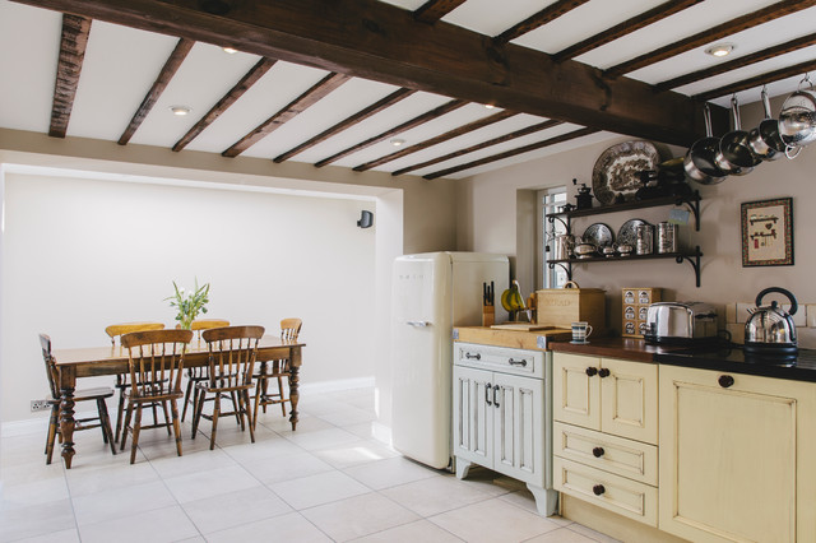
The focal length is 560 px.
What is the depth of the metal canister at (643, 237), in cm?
348.4
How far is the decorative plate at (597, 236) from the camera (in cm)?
387.8
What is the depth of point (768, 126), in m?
2.625
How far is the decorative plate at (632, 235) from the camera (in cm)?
366.8
